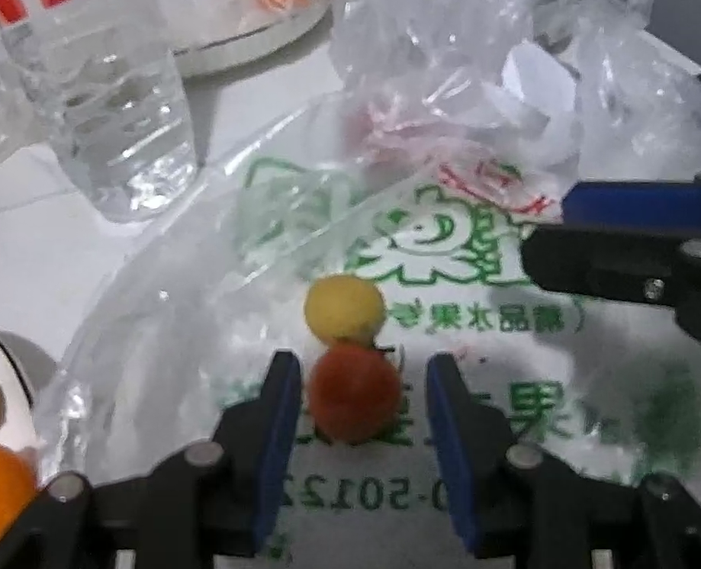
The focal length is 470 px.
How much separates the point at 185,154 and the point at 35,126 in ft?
0.52

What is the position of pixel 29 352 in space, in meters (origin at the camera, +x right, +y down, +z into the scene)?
(-0.137, 0.031, 0.165)

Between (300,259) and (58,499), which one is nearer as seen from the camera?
(58,499)

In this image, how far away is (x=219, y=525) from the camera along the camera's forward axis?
0.228 ft

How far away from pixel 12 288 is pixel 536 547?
9.23 inches

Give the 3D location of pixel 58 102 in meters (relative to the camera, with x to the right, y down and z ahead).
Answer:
(-0.115, -0.069, 0.147)

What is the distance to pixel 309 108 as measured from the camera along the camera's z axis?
0.523ft

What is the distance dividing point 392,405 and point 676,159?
0.18 metres

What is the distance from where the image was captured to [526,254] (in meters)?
0.12

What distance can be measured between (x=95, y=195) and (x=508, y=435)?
196 mm

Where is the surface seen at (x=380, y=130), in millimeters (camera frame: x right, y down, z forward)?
(10, -54, 159)

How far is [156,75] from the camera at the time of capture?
0.17 metres

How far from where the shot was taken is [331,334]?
14.9 cm

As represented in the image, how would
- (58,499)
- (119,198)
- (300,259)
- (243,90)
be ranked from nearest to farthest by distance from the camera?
(58,499) → (300,259) → (119,198) → (243,90)

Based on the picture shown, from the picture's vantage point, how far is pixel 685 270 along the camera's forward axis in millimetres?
78

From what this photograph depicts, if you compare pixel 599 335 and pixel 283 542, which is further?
pixel 599 335

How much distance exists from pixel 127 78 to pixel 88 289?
9.2 centimetres

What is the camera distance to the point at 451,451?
8.9 centimetres

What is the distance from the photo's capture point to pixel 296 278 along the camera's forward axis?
6.73 inches

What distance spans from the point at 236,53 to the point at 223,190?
0.14m

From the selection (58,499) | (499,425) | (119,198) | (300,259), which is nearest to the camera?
(58,499)

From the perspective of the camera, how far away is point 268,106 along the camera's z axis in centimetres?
25.3

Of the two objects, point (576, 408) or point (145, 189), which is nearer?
point (576, 408)
